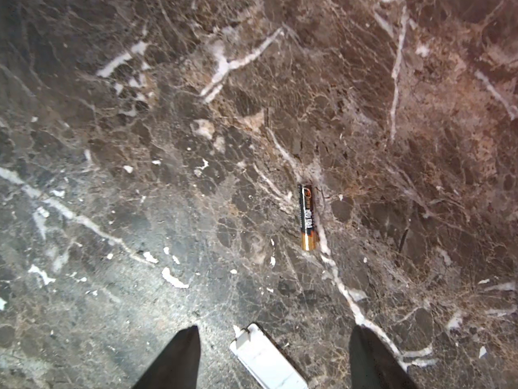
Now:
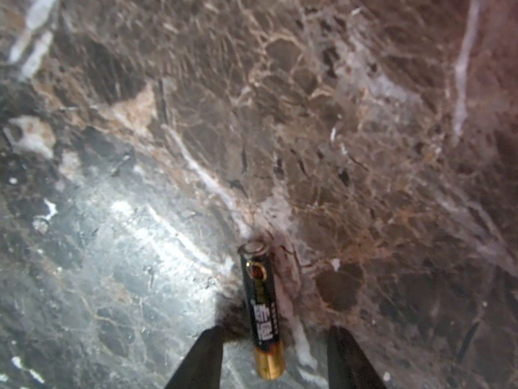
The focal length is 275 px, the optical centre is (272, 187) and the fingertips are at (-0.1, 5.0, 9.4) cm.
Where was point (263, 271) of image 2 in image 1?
[310, 193]
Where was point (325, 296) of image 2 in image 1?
[335, 213]
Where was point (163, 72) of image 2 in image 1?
[269, 105]
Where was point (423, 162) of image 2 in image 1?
[379, 150]
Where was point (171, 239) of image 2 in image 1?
[262, 181]
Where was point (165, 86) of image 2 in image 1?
[269, 111]
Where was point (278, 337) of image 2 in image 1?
[313, 229]
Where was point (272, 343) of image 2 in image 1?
[311, 230]
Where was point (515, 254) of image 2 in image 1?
[421, 195]
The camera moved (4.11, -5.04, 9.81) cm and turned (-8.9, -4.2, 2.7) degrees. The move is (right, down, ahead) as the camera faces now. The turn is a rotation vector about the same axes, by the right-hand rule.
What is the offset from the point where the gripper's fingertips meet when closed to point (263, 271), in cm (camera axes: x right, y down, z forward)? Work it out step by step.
Match in image 1: (310, 193)
Lens distortion: small
With the camera's turn undone = (310, 193) rotated by (8.9, 4.2, -2.7) degrees = (331, 148)
Disparity in y = 148 - 271 = -123 px
Pixels from centre = 148 - 187 = -39 px
Depth = (focal length * move down - pixels from centre * move ahead) / disparity = (275 * (-5.04) - (-39) * 9.81) / (-123) = (-1386 - (-382.59)) / (-123) = -1003.41 / (-123) = 8.2 cm
Right of the camera ~ -0.3 cm
Down from the camera ~ 2.3 cm
From the fingertips = (right, down, depth) - fingertips = (-0.3, 2.3, 8.2) - (-0.1, 5.0, 9.4) = (-0.2, -2.7, -1.2) cm
Between the fingers? no
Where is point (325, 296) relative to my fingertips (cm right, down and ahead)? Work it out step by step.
Match in image 1: (335, 213)
Lens distortion: small
With the camera's turn undone = (335, 213) rotated by (8.9, 4.2, -2.7) degrees = (357, 167)
Disparity in y = 167 - 296 = -129 px
Pixels from centre = 167 - 187 = -20 px
Depth = (focal length * move down - pixels from centre * move ahead) / disparity = (275 * (-5.04) - (-20) * 9.81) / (-129) = (-1386 - (-196.2)) / (-129) = -1189.8 / (-129) = 9.2 cm
Right of the camera ~ 1.8 cm
Down from the camera ~ 3.4 cm
From the fingertips = (right, down, depth) - fingertips = (1.8, 3.4, 9.2) - (-0.1, 5.0, 9.4) = (1.9, -1.6, -0.2) cm
Between the fingers? maybe
